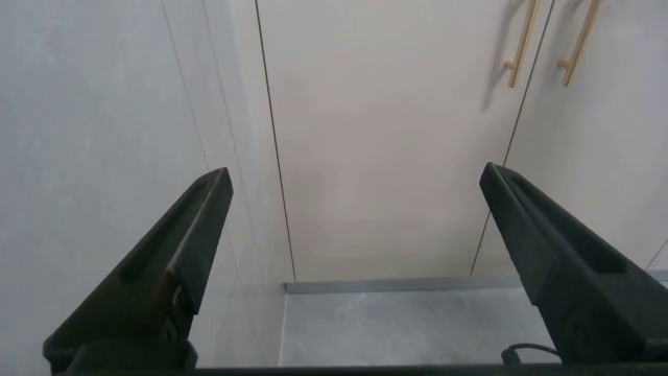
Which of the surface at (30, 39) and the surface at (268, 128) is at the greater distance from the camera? The surface at (268, 128)
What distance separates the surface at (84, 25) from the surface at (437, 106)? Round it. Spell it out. Forty-six centimetres
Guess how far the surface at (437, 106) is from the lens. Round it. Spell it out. Fifty-three centimetres
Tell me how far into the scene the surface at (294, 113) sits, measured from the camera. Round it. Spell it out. Fifty-four centimetres
